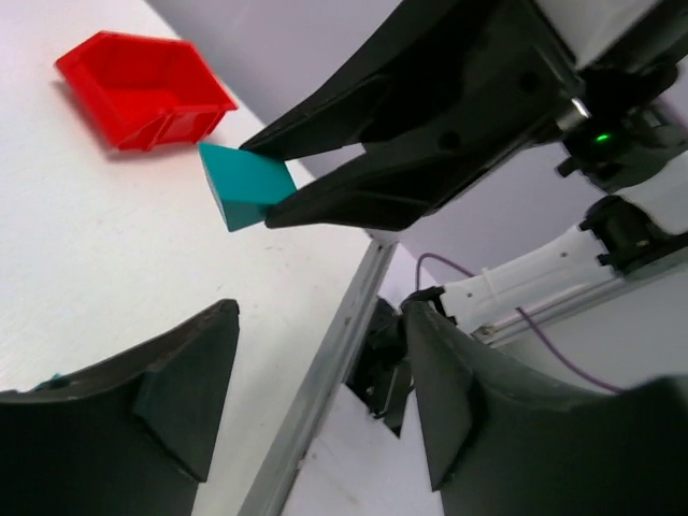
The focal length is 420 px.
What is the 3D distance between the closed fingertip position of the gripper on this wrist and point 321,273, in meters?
0.515

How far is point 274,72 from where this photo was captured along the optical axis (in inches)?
30.04

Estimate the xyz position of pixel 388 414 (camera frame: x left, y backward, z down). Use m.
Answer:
(-0.075, -0.603, 0.218)

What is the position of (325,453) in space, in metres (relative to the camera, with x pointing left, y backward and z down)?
(0.013, -0.495, 0.225)

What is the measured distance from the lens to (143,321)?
1.407 feet

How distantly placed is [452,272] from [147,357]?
2.768 ft

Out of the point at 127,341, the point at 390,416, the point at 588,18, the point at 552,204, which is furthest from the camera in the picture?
the point at 552,204

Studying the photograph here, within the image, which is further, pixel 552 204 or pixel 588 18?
pixel 552 204

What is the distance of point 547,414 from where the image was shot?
49mm

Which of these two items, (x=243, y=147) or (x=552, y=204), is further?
(x=552, y=204)

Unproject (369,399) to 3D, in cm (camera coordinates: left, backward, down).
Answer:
(-4.7, -58.9, 19.2)

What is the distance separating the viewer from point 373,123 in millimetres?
205

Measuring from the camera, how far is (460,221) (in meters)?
0.822

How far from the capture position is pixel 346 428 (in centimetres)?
53.7

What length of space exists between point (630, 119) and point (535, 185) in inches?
21.35

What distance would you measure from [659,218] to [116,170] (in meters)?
0.583

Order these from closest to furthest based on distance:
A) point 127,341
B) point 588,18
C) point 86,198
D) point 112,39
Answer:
point 588,18
point 127,341
point 86,198
point 112,39

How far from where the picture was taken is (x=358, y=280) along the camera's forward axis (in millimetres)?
720

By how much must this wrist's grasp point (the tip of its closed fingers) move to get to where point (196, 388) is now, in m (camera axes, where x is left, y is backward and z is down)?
(0.030, 0.042, 0.016)

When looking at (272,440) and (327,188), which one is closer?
(327,188)

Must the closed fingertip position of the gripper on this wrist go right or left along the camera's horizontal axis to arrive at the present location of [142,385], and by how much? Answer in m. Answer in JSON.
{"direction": "left", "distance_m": 0.031}

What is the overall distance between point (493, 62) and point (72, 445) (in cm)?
17.4

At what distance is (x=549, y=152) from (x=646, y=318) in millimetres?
373

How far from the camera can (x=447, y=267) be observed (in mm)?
883

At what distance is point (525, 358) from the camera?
95.0cm

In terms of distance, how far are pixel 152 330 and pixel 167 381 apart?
376 millimetres

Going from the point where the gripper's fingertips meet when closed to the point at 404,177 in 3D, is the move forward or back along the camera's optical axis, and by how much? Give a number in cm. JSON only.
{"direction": "forward", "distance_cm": 3.3}
